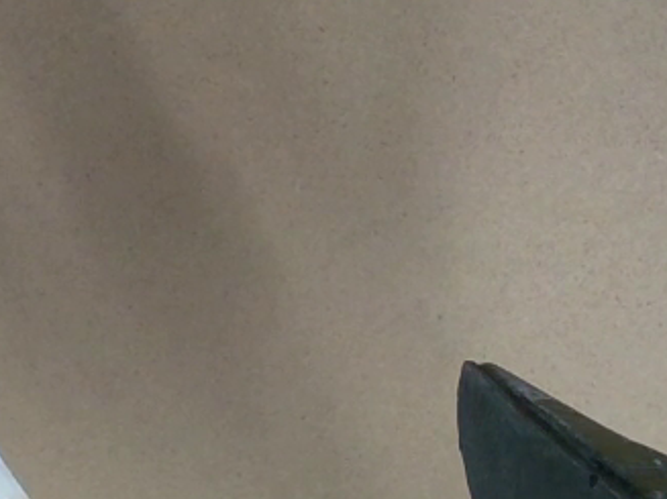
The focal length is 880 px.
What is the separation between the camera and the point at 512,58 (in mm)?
204

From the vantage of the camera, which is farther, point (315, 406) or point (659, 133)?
point (315, 406)

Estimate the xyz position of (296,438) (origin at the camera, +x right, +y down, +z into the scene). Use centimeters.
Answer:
(-1.0, 5.1, 23.6)

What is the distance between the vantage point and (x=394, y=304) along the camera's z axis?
22.4 cm

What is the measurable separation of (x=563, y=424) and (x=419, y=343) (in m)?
0.112

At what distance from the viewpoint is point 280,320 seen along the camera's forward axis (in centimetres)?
22.3

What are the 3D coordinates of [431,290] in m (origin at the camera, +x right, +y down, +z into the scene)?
(0.023, 0.010, 0.223)

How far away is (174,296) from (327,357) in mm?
42

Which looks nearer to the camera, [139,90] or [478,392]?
[478,392]

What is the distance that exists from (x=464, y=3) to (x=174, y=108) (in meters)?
0.068

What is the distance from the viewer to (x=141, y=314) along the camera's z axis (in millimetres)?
220

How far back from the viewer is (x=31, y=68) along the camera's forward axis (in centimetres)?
19.7

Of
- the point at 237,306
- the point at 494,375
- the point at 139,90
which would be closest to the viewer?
the point at 494,375

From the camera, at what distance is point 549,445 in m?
0.112

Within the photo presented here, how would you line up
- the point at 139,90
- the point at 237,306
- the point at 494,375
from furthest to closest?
the point at 237,306
the point at 139,90
the point at 494,375

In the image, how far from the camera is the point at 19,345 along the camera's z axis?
0.725ft

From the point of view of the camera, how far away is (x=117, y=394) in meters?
0.228

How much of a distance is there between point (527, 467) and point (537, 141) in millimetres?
108

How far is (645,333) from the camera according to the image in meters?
0.230

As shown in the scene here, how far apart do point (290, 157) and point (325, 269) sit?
0.030 meters

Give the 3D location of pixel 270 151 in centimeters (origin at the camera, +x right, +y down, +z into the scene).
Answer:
(-1.5, -2.3, 20.8)

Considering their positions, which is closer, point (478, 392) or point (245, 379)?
point (478, 392)

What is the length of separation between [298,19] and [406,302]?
7.4 cm
